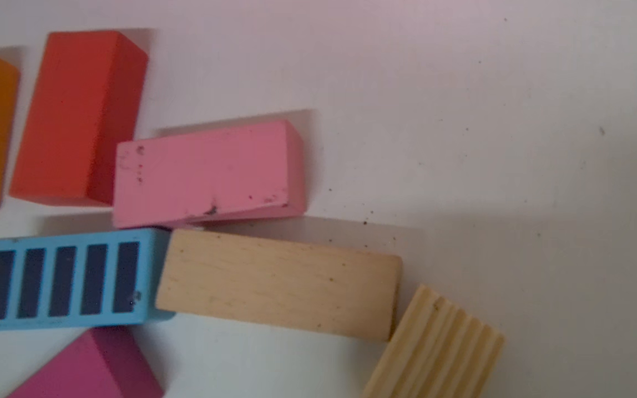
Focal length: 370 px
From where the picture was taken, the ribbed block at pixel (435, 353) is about 10.4 cm away.
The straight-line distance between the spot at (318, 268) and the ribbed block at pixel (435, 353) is 4.5 cm.
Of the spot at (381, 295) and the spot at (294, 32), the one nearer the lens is the spot at (381, 295).
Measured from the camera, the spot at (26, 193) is 16.0 cm away.
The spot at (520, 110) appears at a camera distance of 12.9 cm.
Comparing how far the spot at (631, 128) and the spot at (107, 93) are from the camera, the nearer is the spot at (631, 128).
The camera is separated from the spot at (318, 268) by 12.5 cm.
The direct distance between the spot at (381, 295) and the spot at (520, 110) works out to 8.3 cm.
